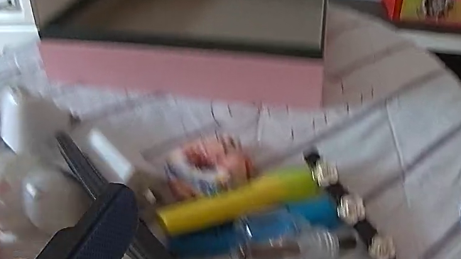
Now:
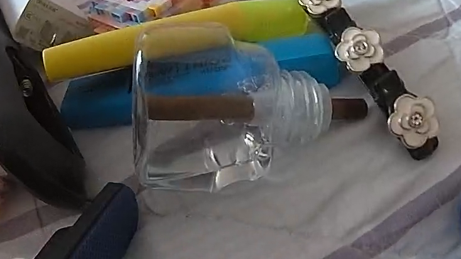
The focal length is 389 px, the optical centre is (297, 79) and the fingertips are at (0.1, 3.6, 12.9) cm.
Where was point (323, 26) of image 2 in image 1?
[328, 191]
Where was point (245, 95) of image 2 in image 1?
[292, 243]
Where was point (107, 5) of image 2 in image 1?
[183, 172]
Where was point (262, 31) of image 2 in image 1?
[291, 196]
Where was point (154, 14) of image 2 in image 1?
[221, 185]
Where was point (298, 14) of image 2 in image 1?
[311, 182]
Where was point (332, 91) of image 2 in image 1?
[336, 233]
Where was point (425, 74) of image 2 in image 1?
[389, 215]
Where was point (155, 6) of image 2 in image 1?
[221, 178]
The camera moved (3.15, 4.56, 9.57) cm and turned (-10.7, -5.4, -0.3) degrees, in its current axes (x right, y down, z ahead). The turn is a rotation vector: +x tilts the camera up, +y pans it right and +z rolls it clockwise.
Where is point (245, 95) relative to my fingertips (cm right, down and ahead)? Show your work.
In image 1: (292, 243)
Lens distortion: large, but it has little effect on this depth
Corrected for the turn = (292, 243) rotated by (10.7, 5.4, 0.3) degrees = (327, 163)
Disparity in x = 327 − 245 = 82 px
Pixels from centre = 327 − 297 = 30 px
Depth = (focal length × move right − pixels from centre × move ahead) ÷ disparity = (389 × 3.15 − 30 × 9.57) ÷ 82 = (1225.35 − 287.1) ÷ 82 = 938.25 ÷ 82 = 11.4 cm
Right of the camera = (x − centre x) × depth ÷ focal length = (245 − 297) × 11.4 ÷ 389 = -1.5 cm
Down from the camera = (y − centre y) × depth ÷ focal length = (95 − 79) × 11.4 ÷ 389 = 0.5 cm
From the fingertips = (right, down, depth) − fingertips = (-1.5, 0.5, 11.4) − (0.1, 3.6, 12.9) = (-1.6, -3.1, -1.5) cm
Is that point where the fingertips would close? no
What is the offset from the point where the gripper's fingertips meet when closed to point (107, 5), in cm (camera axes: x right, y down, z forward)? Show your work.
In image 1: (183, 172)
Lens distortion: too large to triangulate
Depth by eye ≈ 15.2 cm
Right of the camera ≈ -8.2 cm
Down from the camera ≈ -3.2 cm
From the fingertips = (right, down, depth) − fingertips = (-8.2, -3.2, 15.2) − (0.1, 3.6, 12.9) = (-8.3, -6.8, 2.3) cm
Is that point where the fingertips would close? no
